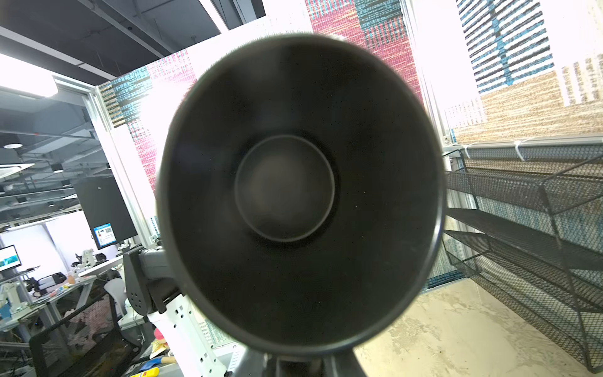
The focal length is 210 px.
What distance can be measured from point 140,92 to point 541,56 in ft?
3.269

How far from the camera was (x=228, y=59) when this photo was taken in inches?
2.48

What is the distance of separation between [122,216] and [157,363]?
0.528 m

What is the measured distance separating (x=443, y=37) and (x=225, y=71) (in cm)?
73.7

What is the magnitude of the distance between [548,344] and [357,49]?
2.371 ft

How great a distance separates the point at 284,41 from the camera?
0.212 ft

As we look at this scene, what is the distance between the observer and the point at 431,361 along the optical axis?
1.615 feet

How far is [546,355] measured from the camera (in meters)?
0.429

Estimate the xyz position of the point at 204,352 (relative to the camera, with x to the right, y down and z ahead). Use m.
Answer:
(-0.193, 0.320, 0.439)

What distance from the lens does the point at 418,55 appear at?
2.148ft

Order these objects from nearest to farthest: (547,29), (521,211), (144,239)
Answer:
(547,29)
(521,211)
(144,239)

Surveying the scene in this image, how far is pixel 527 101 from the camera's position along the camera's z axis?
0.422 m

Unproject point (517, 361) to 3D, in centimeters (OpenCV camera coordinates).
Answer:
(45.3, 33.6, 43.7)

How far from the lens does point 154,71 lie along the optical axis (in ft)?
2.213

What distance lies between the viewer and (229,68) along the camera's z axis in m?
0.064

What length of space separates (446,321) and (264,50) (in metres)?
0.754

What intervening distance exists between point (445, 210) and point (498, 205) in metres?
0.711

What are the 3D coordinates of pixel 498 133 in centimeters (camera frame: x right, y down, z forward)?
(47.8, -11.6, 50.3)

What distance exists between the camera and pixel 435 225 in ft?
0.221

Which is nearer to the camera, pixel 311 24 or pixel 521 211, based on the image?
pixel 521 211

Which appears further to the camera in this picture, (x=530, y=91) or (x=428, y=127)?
(x=530, y=91)

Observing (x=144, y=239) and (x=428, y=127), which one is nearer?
(x=428, y=127)

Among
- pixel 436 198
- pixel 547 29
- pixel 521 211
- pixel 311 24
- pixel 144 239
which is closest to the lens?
pixel 436 198
